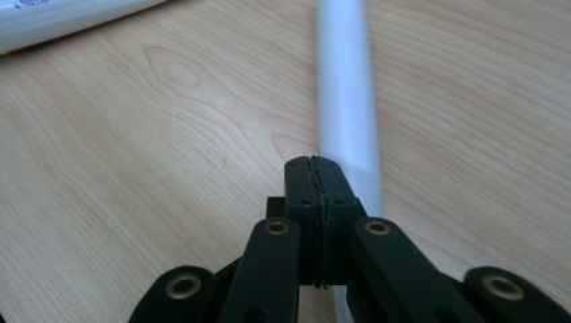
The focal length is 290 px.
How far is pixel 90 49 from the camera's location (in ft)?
0.573

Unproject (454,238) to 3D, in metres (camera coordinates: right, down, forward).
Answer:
(0.068, 0.031, 0.117)

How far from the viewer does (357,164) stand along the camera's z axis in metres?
0.101

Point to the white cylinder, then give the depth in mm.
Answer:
[345, 86], 132 mm

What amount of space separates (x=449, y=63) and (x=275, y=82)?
89 millimetres

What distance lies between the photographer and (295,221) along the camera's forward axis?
7.6 centimetres

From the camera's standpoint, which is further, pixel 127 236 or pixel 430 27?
pixel 430 27

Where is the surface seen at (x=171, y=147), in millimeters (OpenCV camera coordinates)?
(-56, -7, 144)

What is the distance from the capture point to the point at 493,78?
5.58 inches

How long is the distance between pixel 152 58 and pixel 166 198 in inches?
3.37

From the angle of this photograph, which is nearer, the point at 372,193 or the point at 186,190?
the point at 372,193

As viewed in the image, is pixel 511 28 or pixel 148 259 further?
pixel 511 28

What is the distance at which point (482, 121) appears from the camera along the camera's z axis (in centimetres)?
13.4

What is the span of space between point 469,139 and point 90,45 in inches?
8.44

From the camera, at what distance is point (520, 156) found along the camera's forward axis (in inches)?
4.98

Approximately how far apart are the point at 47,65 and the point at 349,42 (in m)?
0.175

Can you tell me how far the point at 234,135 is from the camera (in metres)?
0.143

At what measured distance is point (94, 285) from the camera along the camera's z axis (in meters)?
0.122
